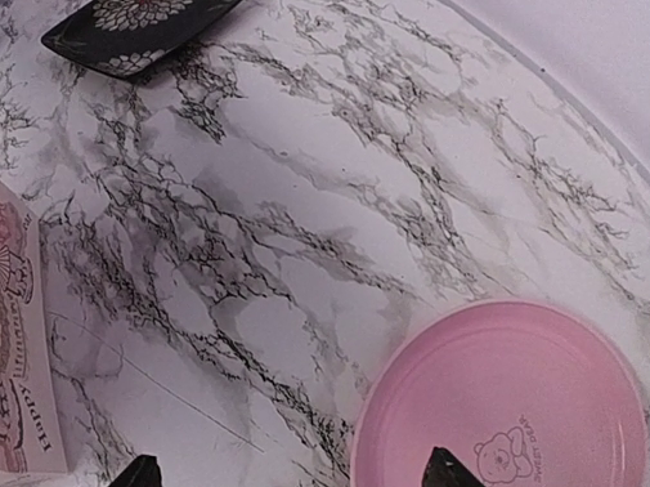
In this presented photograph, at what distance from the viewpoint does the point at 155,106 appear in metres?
0.379

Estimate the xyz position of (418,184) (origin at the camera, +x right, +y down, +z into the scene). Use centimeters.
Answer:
(7.3, -4.5, 34.0)

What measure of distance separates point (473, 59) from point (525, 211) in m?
0.185

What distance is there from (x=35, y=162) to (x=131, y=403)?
25.2 cm

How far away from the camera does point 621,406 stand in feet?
0.788

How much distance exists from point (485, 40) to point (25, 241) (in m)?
0.487

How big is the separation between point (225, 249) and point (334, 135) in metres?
0.132

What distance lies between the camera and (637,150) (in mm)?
373

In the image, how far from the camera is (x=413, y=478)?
9.24 inches

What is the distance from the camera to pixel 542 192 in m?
0.340

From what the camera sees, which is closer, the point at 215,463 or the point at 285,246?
the point at 215,463

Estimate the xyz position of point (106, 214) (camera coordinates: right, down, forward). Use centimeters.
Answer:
(-17.3, -2.4, 32.3)

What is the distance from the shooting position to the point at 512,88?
0.400 meters

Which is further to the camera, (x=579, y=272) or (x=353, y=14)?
(x=353, y=14)

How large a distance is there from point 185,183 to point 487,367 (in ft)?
0.849

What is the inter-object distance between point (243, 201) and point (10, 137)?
0.274 m

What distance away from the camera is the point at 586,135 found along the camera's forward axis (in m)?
0.375

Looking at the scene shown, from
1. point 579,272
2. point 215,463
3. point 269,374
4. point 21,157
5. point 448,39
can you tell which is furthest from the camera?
point 448,39

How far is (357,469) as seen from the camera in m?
0.220

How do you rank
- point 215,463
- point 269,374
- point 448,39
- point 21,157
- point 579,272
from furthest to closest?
1. point 448,39
2. point 21,157
3. point 579,272
4. point 269,374
5. point 215,463

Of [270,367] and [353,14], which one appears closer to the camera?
[270,367]

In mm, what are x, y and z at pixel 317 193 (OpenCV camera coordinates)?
(-6, -37, 334)

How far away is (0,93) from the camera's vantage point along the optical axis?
40.5 centimetres
